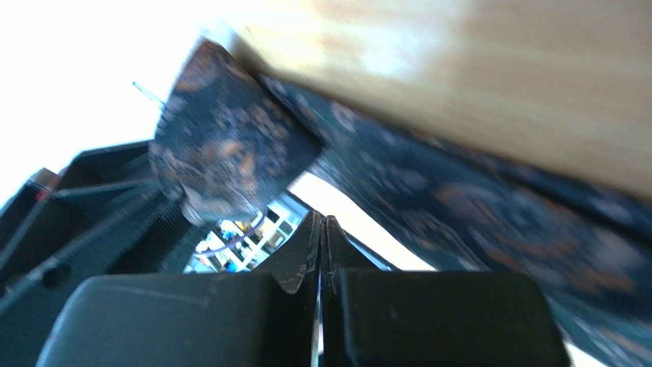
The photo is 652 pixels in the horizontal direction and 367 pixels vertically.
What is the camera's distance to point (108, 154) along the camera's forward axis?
15.2 centimetres

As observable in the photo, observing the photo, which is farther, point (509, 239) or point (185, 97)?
point (185, 97)

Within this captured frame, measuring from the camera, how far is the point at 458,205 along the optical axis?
0.073 metres

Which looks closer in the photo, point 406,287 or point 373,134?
point 406,287

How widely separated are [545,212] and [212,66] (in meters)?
0.088

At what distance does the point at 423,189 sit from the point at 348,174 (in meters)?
0.037

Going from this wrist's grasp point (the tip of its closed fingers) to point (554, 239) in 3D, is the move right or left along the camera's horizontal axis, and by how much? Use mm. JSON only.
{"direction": "right", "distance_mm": 42}

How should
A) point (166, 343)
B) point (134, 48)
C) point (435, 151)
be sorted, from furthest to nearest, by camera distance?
point (134, 48) → point (435, 151) → point (166, 343)

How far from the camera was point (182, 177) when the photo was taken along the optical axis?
4.36 inches

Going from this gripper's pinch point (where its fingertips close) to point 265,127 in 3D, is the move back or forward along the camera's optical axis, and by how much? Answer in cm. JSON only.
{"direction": "back", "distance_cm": 5.2}

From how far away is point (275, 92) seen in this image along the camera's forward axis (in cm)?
9.7

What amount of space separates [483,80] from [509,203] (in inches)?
0.98

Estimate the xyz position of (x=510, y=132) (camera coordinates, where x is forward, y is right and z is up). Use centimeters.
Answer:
(4.9, 2.8, 0.7)

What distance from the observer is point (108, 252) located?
12.1cm

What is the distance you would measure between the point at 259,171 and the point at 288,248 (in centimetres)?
2.5

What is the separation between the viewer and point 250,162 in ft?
0.332

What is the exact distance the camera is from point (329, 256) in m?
0.093

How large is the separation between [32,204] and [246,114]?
0.409 feet

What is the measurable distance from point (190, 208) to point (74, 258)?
0.044 meters

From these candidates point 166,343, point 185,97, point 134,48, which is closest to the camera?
point 166,343

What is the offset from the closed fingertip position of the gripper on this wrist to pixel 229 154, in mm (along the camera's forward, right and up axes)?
(-48, -28, 26)

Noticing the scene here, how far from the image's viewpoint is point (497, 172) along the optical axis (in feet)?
0.189

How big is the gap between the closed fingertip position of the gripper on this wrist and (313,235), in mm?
38

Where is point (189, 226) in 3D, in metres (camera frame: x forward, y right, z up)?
(0.140, -0.056, -0.019)

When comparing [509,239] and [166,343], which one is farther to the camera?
[509,239]

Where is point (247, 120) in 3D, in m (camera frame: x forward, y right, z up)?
(0.097, -0.022, 0.018)

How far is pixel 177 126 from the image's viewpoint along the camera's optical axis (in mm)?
103
